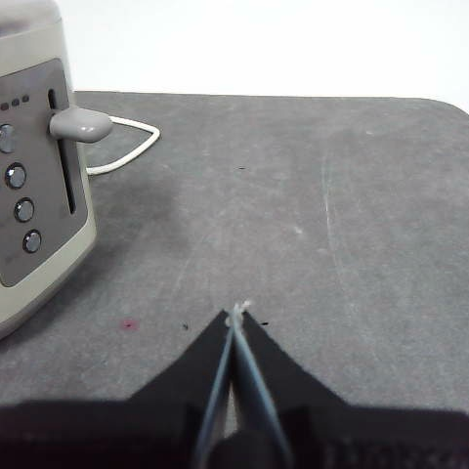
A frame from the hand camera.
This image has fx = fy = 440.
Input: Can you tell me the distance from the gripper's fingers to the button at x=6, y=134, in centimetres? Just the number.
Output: 16.4
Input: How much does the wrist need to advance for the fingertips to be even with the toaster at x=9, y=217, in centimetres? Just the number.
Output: 10.6
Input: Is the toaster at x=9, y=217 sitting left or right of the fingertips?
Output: left
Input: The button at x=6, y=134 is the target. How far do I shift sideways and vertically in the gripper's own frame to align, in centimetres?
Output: left by 11.7 / up by 3.9
